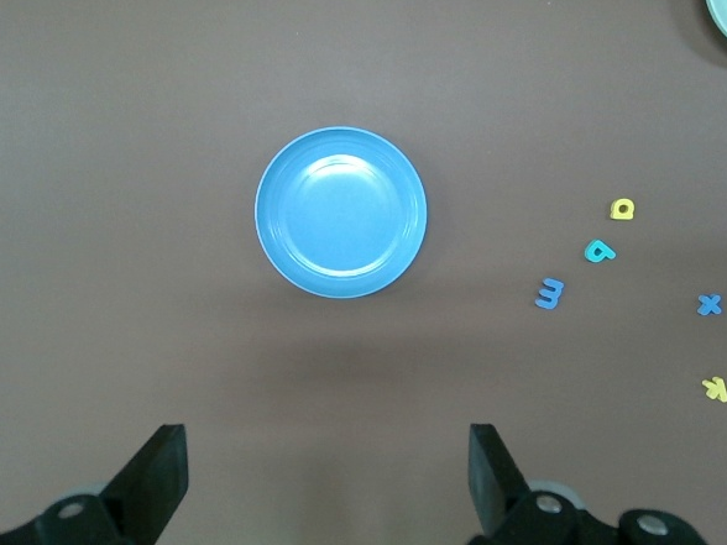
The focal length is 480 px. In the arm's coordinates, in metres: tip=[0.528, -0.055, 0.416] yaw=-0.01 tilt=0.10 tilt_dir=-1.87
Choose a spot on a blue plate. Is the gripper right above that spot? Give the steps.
Blue plate: pixel (341, 211)
Spot straight below the gripper: (361, 241)
Gap right in the image ≈ -0.022 m
Gap up in the image ≈ 0.036 m
Image right, in the arm's axes = (cos(yaw), sin(yaw)) = (cos(-0.01), sin(-0.01)) = (1.000, -0.010)
Image up, in the arm's axes = (-sin(yaw), cos(yaw)) = (0.010, 1.000)
Move = gap right · image right + gap up · image up = -0.022 · (1.000, -0.010) + 0.036 · (0.010, 1.000) = (-0.022, 0.036) m
New position = tip + move = (0.528, -0.055) + (-0.022, 0.036) = (0.506, -0.019) m
Distance to move = √((-0.022)² + 0.036²) = 0.042 m
Lined up (within 0.02 m)? 0.042 ≥ 0.02, so no
